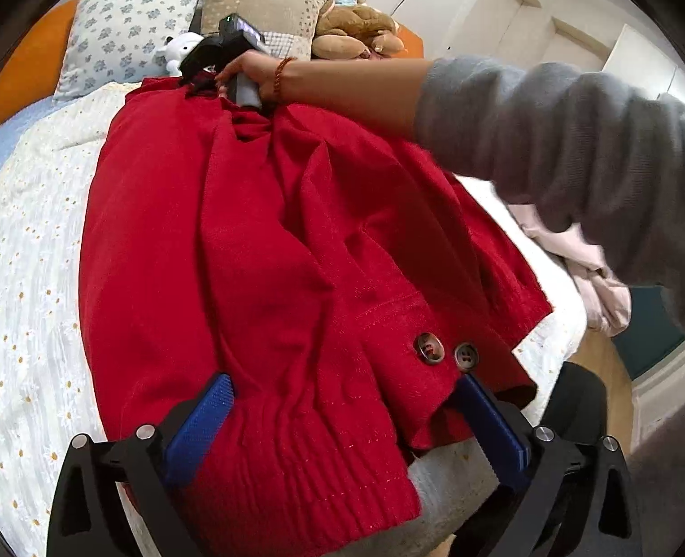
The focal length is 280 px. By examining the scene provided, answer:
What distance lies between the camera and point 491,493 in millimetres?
121

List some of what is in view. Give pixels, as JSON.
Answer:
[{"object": "white daisy-print quilt", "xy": [31, 240]}, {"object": "brown plush toy", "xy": [359, 32]}]

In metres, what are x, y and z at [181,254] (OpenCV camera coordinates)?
(-0.092, -0.015, 0.138)

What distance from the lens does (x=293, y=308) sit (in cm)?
13.5

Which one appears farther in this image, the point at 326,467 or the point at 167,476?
the point at 326,467

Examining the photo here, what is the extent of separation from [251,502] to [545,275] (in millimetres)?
439

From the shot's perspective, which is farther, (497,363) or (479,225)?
(479,225)

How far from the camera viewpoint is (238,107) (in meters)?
0.24

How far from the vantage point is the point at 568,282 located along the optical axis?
1.187 feet

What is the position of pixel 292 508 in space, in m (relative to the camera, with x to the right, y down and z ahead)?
(-0.019, 0.085, 0.074)

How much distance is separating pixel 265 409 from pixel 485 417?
9.0cm

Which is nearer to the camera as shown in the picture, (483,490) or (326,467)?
(326,467)

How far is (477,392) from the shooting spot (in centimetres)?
8.7

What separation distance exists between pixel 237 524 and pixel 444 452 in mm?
127

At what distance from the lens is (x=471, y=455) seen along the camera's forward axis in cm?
13.9

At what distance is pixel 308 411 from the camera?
10.6cm

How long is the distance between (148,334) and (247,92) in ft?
0.89

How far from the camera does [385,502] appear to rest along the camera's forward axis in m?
0.08
